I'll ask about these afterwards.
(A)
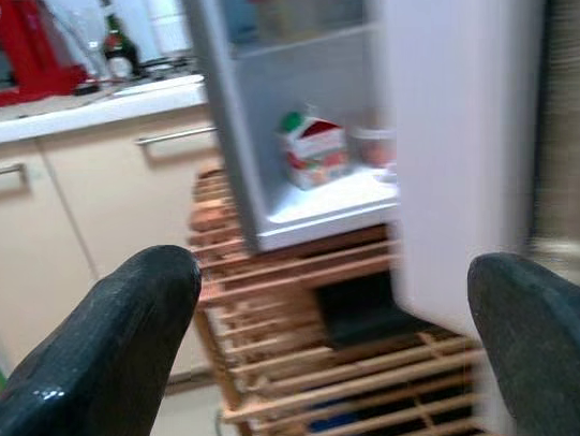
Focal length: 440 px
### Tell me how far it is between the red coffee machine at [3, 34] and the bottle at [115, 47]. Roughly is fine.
About 24 centimetres.

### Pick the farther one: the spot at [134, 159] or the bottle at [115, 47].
The bottle at [115, 47].

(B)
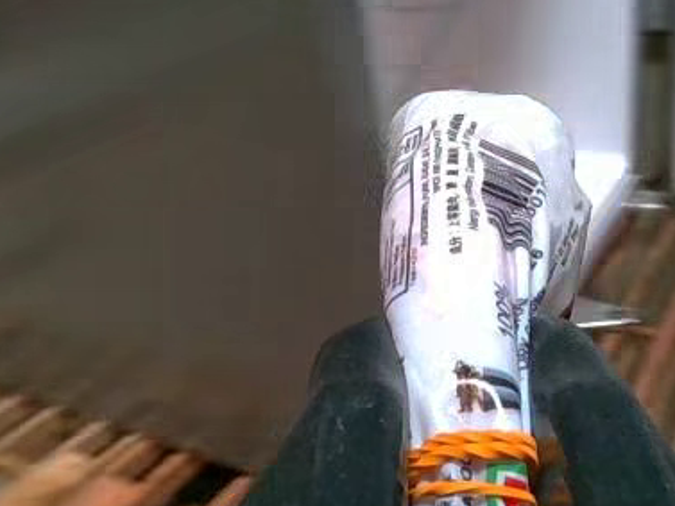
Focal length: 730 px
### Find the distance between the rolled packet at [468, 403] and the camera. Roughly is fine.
About 8 centimetres.

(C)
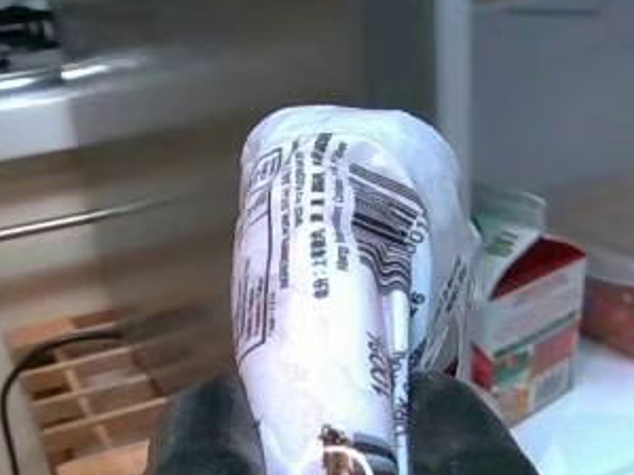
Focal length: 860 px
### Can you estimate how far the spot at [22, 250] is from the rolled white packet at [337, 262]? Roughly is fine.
About 56 centimetres.

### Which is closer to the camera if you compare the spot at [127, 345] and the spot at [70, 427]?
The spot at [70, 427].

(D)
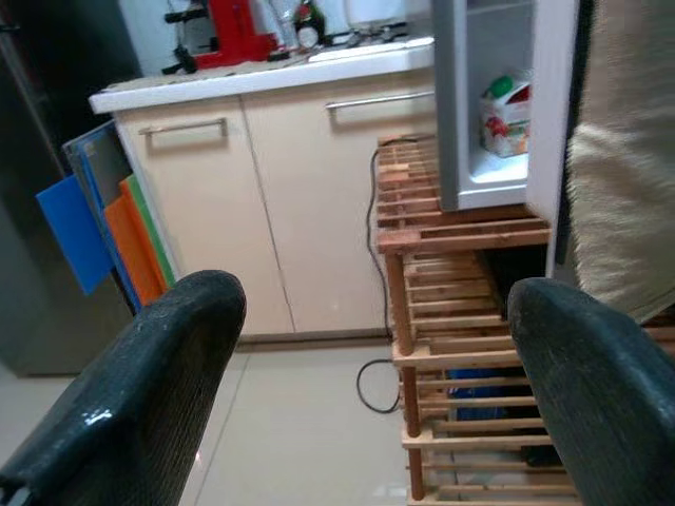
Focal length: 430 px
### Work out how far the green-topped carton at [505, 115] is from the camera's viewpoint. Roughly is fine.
About 55 centimetres.

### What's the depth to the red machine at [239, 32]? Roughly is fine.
About 112 centimetres.

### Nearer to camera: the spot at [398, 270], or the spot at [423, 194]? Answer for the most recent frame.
The spot at [398, 270].

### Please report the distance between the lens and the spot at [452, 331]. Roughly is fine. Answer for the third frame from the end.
About 8 centimetres.

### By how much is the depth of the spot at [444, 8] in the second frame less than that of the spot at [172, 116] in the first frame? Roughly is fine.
25 centimetres.

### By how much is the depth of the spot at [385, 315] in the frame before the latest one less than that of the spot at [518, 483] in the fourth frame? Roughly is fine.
75 centimetres.

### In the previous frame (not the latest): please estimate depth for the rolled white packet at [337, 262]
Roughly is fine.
About 9 centimetres.

